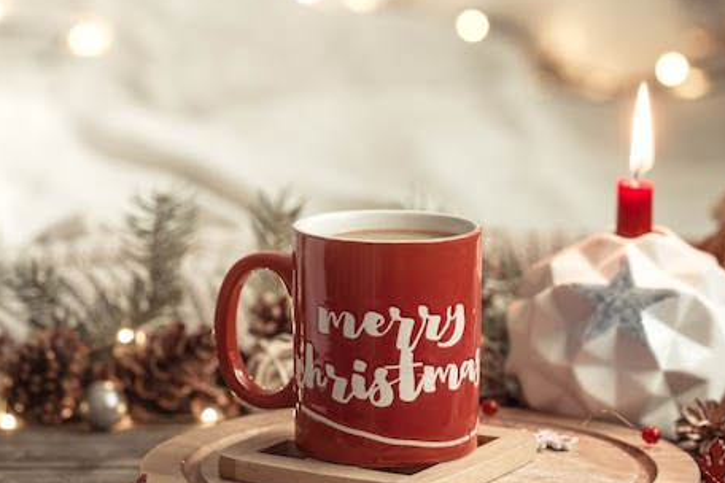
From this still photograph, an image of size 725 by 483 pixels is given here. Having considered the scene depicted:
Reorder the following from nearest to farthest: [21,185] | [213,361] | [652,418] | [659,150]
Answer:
[652,418]
[213,361]
[21,185]
[659,150]

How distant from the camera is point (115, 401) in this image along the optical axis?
3.48 ft

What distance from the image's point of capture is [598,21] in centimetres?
205

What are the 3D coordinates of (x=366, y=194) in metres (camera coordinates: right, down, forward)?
(0.00, -0.06, 1.59)

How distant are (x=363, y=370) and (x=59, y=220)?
846mm

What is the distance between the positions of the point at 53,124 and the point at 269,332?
2.67 feet

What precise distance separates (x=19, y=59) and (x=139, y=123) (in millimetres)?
279

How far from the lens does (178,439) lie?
0.84 metres

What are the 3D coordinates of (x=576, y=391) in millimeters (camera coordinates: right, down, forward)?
(150, 105, 915)

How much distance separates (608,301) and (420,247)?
0.78 feet

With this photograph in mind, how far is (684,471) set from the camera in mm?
779

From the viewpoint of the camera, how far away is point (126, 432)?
1.06m

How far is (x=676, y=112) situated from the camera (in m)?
2.00

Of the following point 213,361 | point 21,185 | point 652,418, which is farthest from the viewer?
point 21,185

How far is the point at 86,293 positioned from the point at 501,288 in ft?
1.26

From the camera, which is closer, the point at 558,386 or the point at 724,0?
the point at 558,386

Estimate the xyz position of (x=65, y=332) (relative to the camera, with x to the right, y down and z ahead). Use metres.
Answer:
(-0.25, 0.08, 1.12)

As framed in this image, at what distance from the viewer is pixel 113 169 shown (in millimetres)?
1728

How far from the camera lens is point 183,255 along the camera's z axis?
1196mm

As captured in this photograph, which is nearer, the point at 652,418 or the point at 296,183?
the point at 652,418

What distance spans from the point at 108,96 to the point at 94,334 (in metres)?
0.83

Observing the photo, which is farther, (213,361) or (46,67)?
(46,67)

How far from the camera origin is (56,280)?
1202 mm
